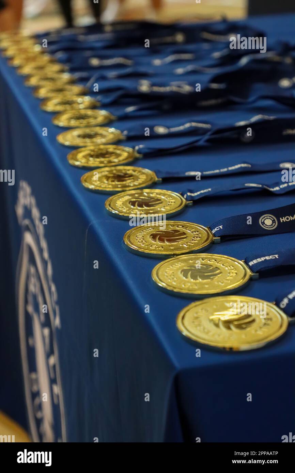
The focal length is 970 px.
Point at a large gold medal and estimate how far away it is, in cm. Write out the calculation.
Location: (232, 322)
Edges: (176, 321), (288, 323)
Apparent size = √((288 - 176)² + (323 - 321)²) = 112 px
Real size ≈ 6.9 cm
Distance from the camera = focal length × real size / apparent size = 970 × 6.9 / 112 = 59.8 cm
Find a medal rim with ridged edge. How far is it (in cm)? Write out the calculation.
Location: (229, 345)
Edges: (176, 323), (287, 326)
Apparent size = √((287 - 176)² + (326 - 323)²) = 111 px
Real size ≈ 6.8 cm
Distance from the camera = focal length × real size / apparent size = 970 × 6.8 / 111 = 59.4 cm
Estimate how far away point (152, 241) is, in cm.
71.4
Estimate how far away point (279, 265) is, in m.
0.663
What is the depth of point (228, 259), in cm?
68.3
